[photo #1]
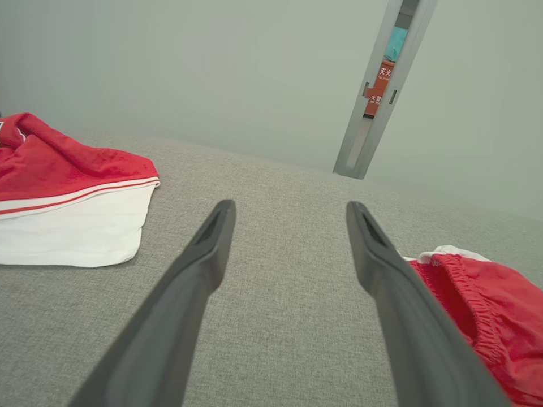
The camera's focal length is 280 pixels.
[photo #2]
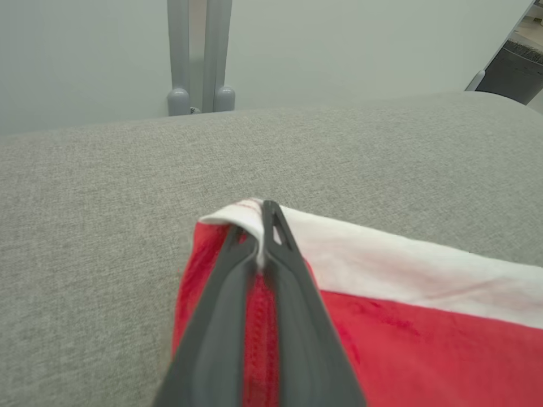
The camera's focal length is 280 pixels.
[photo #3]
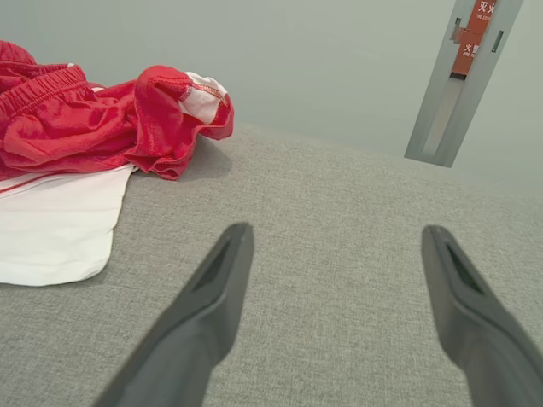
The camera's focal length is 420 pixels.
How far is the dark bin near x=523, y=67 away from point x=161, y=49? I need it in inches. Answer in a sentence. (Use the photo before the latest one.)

Going straight from the dark bin near x=523, y=67 to point x=161, y=49 covers 46.2 in.

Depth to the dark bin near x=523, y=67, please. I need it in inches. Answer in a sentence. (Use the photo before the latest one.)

From the look of it, the dark bin near x=523, y=67 is 36.9 in from the camera.

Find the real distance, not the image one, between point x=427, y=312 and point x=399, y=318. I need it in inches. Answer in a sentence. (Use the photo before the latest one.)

Point x=399, y=318 lies at a distance from point x=427, y=312 of about 0.6 in.

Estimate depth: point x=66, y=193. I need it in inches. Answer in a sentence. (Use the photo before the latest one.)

Point x=66, y=193 sits 5.6 in from the camera.

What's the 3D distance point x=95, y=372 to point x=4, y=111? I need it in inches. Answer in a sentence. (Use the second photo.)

Taking depth into account, point x=95, y=372 and point x=4, y=111 are 18.8 in apart.

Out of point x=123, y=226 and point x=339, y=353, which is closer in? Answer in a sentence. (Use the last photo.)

Depth-wise, of point x=123, y=226 and point x=339, y=353, the nearer is point x=339, y=353.

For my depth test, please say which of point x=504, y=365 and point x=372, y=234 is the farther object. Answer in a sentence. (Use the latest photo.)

From the camera's viewpoint, the farther of point x=504, y=365 and point x=372, y=234 is point x=372, y=234.

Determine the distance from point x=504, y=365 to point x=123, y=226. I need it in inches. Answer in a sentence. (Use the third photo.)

As the crow flies, point x=504, y=365 to point x=123, y=226 is 10.5 in.

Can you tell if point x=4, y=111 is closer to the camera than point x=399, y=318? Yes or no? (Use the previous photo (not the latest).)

No.

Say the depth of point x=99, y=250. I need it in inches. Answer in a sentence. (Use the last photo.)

The estimated depth of point x=99, y=250 from the camera is 10.5 in.

